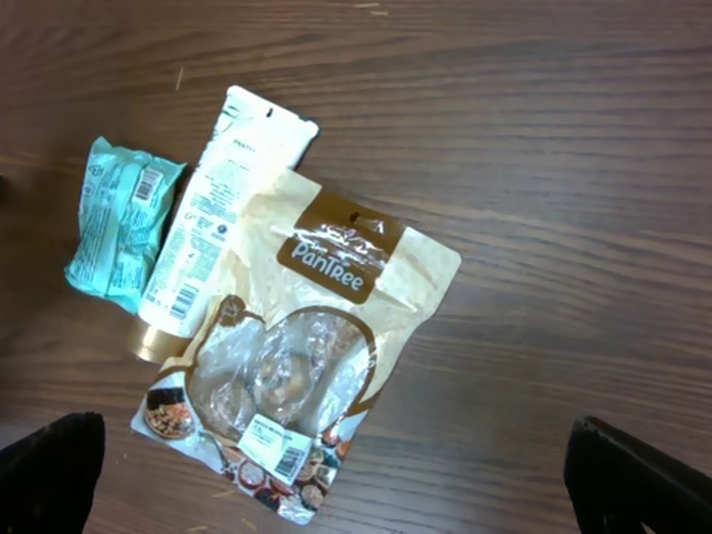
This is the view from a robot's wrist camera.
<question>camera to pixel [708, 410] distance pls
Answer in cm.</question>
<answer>30.0 centimetres</answer>
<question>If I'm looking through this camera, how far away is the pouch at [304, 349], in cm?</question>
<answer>33.7 centimetres</answer>
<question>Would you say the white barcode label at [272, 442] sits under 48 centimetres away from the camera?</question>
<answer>Yes</answer>
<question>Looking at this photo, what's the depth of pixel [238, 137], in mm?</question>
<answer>355 millimetres</answer>
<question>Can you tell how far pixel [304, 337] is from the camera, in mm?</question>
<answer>337 millimetres</answer>
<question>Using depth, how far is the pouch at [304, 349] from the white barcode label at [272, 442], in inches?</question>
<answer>2.8 inches</answer>
